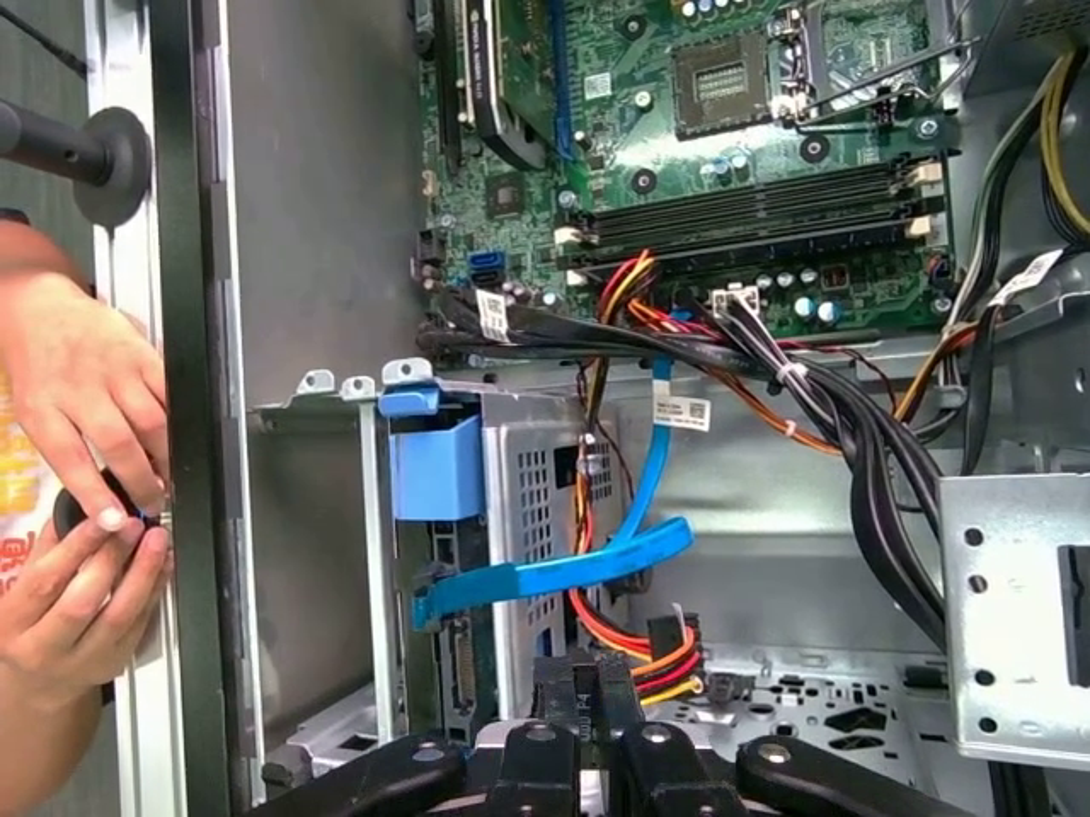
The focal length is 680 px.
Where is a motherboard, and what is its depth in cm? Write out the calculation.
Pixel: (762, 143)
Edges: (424, 168), (944, 168)
Span in pixels = 944 − 424 = 520 px
Actual span ≈ 24.4 cm
Depth = focal length × actual span / span in pixels = 680 × 24.4 / 520 = 31.9 cm
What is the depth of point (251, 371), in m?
0.220
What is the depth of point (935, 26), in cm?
25.0
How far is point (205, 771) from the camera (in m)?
0.211
